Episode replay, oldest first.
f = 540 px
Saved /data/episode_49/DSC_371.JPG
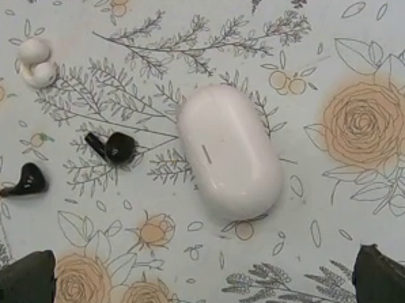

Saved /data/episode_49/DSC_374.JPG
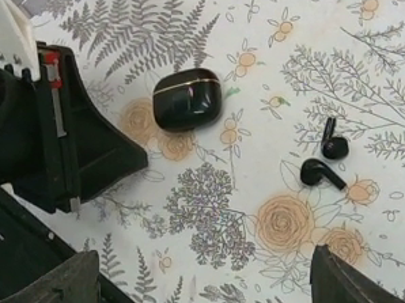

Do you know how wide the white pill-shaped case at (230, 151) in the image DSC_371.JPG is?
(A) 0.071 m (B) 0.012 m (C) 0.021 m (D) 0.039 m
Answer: D
